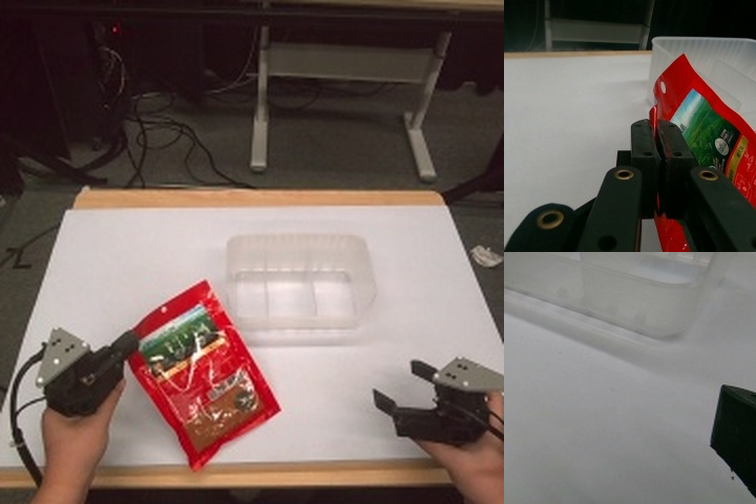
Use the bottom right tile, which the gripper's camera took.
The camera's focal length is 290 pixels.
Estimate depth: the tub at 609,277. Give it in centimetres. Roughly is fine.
20 cm
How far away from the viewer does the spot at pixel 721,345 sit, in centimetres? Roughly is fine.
23 cm
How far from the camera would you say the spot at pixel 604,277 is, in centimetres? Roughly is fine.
21 cm
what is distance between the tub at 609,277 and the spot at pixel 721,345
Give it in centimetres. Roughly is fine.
10 cm
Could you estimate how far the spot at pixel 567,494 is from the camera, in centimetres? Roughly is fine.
15 cm
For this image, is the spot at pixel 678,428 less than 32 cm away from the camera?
Yes
